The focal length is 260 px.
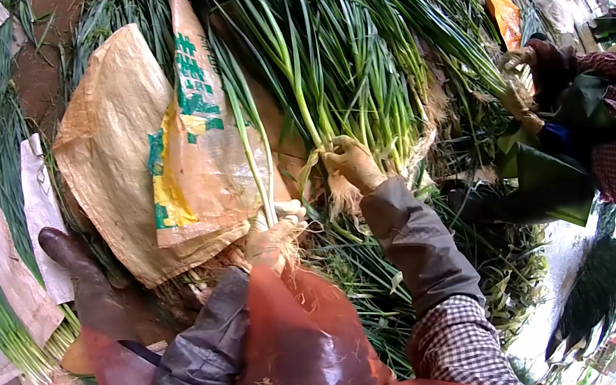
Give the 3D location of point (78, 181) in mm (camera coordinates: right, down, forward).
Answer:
(-494, -20, 397)

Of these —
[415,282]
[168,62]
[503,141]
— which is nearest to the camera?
[415,282]

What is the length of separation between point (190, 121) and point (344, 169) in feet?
0.92

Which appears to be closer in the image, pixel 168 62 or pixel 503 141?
pixel 168 62

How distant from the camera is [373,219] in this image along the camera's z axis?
41.3 centimetres

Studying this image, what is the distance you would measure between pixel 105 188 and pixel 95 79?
23.1 centimetres

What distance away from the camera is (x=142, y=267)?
448 millimetres

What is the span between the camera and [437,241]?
0.34m

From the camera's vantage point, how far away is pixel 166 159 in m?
0.40

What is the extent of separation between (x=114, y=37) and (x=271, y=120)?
41.2 cm

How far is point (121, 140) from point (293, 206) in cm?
35.5

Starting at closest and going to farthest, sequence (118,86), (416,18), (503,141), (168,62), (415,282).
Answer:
(415,282) → (118,86) → (168,62) → (416,18) → (503,141)

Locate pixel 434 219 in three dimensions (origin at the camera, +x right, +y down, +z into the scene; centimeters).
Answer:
(20.3, 4.4, 38.0)

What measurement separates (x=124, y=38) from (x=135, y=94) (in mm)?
149

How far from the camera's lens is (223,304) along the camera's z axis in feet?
1.07

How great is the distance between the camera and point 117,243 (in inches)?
17.25

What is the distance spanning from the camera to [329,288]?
36.1cm

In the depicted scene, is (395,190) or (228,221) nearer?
(395,190)

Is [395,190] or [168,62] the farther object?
[168,62]

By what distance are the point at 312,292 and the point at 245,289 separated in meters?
0.11

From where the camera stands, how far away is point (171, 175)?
0.39 m

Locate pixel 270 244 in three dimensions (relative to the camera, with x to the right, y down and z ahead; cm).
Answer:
(-5.3, 7.5, 36.3)

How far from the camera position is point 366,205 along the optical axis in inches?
16.67
